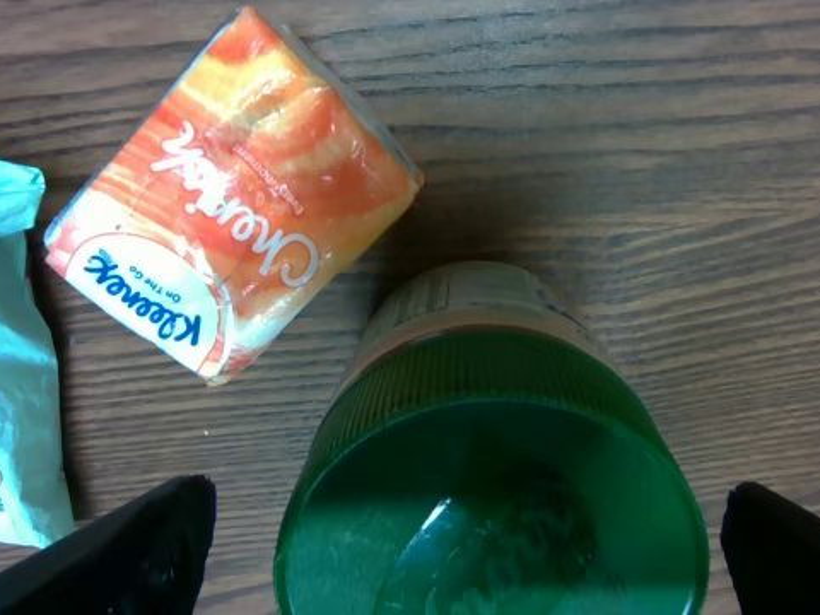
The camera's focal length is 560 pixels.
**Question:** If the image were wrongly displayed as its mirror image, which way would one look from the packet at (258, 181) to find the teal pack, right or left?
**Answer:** right

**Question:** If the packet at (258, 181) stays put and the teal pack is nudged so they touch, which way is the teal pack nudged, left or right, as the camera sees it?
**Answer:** right

